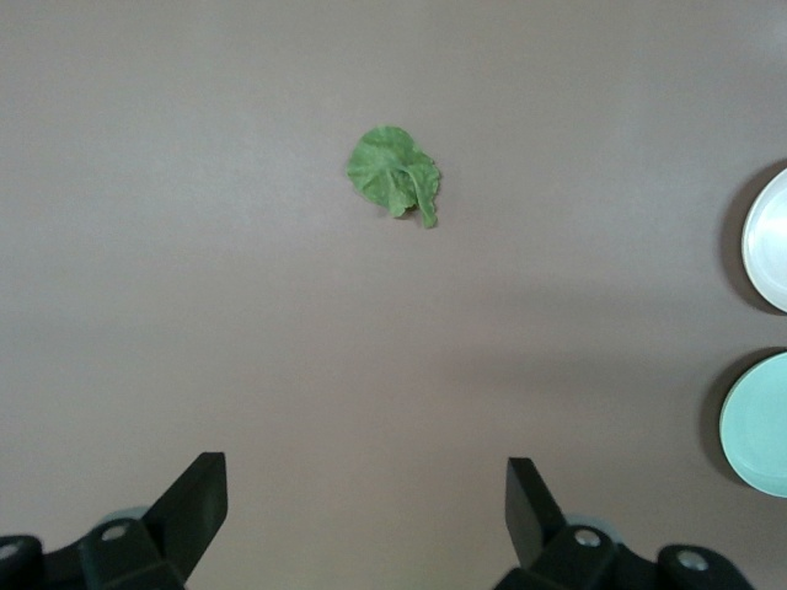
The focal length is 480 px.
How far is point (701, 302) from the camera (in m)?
0.606
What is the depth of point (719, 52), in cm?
56.2
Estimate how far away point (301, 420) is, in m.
0.640
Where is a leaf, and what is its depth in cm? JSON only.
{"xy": [389, 169], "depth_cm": 57.6}
